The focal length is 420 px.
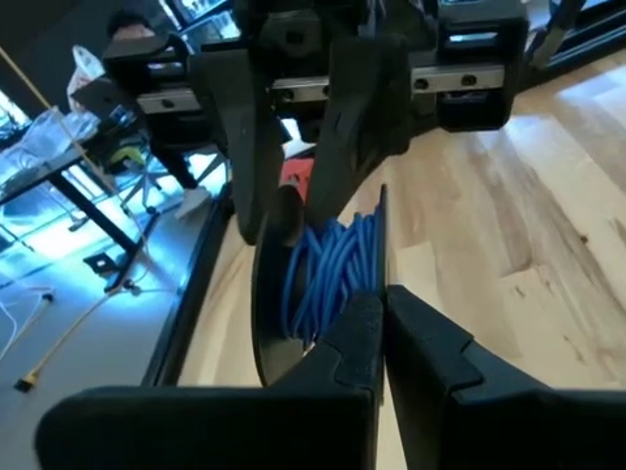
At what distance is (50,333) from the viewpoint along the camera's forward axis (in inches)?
111.59

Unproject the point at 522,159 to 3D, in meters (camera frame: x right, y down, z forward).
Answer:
(0.238, -0.085, 0.467)

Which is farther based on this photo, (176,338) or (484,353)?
(176,338)

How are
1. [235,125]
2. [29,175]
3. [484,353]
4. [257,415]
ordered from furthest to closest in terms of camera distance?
1. [29,175]
2. [235,125]
3. [484,353]
4. [257,415]

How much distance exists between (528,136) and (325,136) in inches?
16.75

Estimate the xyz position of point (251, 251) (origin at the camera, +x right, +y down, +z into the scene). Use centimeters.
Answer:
(-8.9, 2.4, 61.9)

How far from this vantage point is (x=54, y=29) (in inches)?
124.18

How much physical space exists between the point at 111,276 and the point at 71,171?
762mm

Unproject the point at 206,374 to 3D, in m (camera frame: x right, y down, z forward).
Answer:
(-0.118, 0.156, 0.478)

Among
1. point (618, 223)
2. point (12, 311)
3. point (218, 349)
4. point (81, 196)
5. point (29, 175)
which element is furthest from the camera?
point (12, 311)

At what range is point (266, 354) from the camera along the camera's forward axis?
0.402ft

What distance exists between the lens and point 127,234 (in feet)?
10.37

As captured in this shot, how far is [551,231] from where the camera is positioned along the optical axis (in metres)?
0.38

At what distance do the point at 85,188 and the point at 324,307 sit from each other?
344.8cm

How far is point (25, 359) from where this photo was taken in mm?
2727

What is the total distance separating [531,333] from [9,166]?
2869 millimetres

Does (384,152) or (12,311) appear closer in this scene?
(384,152)

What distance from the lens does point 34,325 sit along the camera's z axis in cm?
304.7

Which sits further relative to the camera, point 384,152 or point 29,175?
point 29,175

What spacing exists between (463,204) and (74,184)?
117.19 inches

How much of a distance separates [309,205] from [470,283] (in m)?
0.28

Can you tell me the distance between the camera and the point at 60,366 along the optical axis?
244.9 cm

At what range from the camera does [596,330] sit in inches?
11.63
